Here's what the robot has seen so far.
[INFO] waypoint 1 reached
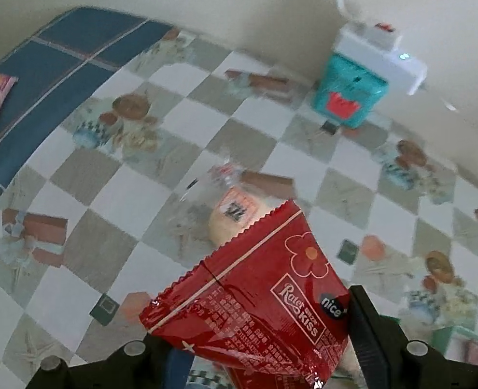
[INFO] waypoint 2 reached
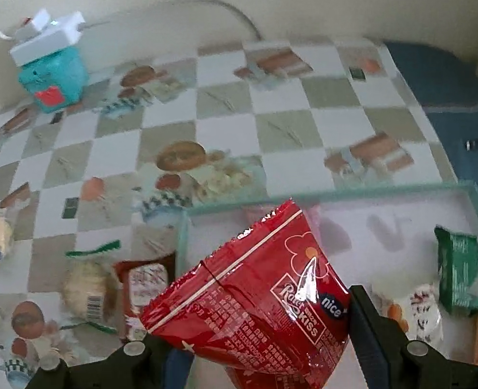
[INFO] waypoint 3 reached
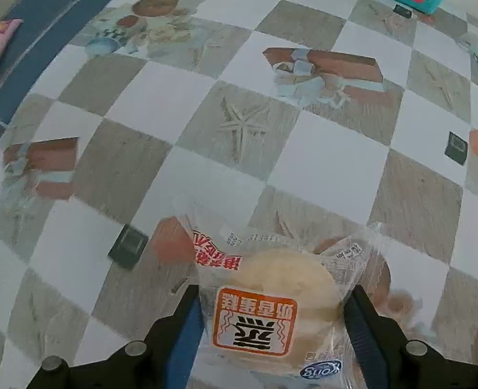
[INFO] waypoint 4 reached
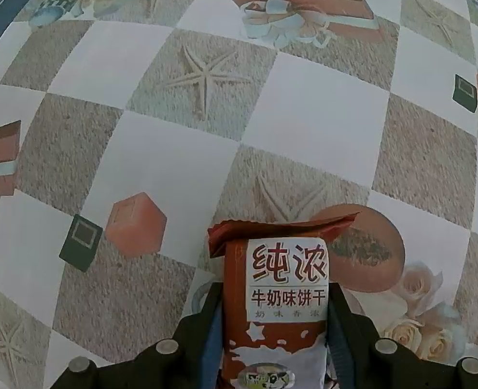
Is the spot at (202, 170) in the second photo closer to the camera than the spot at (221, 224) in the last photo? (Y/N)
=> N.
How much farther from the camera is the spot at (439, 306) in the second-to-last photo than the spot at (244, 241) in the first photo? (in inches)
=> 1.7 inches.
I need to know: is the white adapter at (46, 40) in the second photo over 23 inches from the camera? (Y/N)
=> N.
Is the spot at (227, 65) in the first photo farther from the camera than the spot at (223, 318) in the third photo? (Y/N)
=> Y.
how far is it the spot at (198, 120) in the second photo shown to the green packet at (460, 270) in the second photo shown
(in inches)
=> 12.2 inches.
